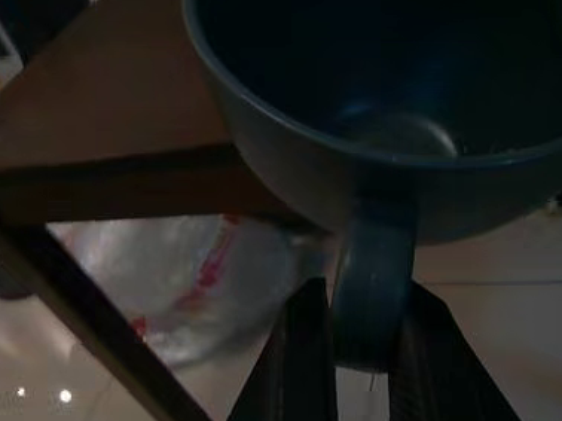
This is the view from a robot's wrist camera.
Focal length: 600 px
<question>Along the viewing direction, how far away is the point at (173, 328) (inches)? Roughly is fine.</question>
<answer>42 in.</answer>
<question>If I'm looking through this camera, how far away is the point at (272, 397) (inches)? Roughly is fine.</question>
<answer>3 in.</answer>
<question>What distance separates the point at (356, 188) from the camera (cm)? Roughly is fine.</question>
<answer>10 cm.</answer>
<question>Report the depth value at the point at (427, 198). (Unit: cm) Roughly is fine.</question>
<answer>10 cm.</answer>
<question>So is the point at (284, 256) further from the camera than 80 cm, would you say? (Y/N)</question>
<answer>Y.</answer>
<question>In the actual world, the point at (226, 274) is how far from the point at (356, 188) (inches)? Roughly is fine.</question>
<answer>40 in.</answer>
